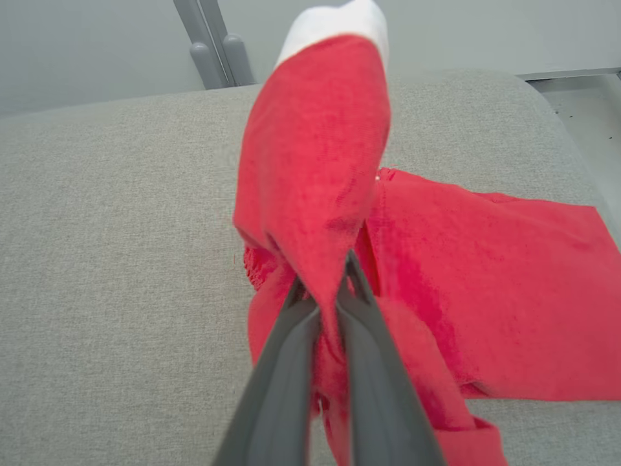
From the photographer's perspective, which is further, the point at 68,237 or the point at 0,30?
the point at 0,30

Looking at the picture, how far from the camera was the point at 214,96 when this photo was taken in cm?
35.2

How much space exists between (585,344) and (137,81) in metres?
0.781

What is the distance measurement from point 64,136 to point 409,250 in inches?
14.64

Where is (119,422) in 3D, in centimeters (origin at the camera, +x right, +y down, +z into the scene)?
(-13.0, 13.0, 21.6)

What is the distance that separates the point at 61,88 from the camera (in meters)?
0.634

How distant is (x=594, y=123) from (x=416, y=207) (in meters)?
0.923

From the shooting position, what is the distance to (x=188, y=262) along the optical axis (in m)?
0.258

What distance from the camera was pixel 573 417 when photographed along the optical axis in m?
0.193

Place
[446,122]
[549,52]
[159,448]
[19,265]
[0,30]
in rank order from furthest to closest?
[549,52], [0,30], [446,122], [19,265], [159,448]

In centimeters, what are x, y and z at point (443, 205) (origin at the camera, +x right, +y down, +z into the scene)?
(9.8, -2.0, 23.1)

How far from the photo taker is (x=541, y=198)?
279mm

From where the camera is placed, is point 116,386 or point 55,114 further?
point 55,114

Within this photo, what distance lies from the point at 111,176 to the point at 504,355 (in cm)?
35.5

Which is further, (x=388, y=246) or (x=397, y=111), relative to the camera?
(x=397, y=111)

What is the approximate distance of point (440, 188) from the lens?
240 mm

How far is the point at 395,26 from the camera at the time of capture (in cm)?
57.6

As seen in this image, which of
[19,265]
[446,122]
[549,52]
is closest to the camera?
[19,265]

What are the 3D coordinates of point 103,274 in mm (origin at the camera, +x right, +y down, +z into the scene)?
(-168, 33, 258)

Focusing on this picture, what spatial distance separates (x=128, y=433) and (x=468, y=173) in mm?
341

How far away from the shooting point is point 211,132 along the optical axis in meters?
0.323

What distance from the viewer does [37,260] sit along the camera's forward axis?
0.267 m

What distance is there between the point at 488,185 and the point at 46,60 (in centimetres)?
77.6
